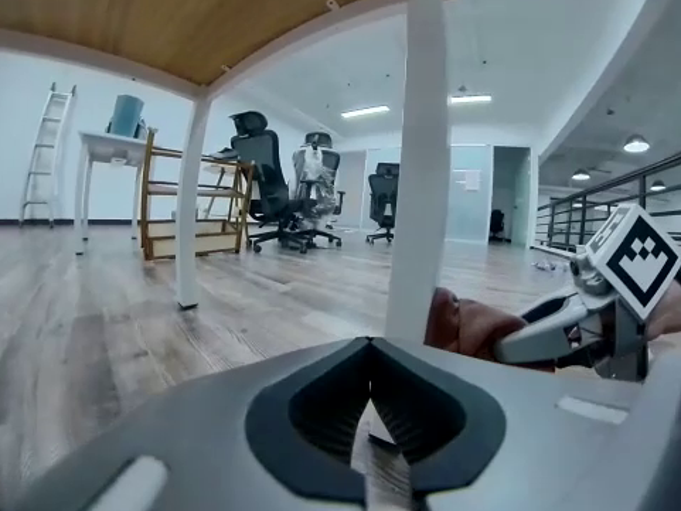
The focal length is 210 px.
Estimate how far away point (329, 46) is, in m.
3.281
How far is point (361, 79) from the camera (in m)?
4.334
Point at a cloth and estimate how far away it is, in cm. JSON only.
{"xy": [463, 323], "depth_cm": 20.2}
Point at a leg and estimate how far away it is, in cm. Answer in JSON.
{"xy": [421, 162], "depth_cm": 22.5}
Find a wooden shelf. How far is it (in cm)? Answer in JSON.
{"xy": [218, 244], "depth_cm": 131.0}
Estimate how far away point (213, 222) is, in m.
1.457
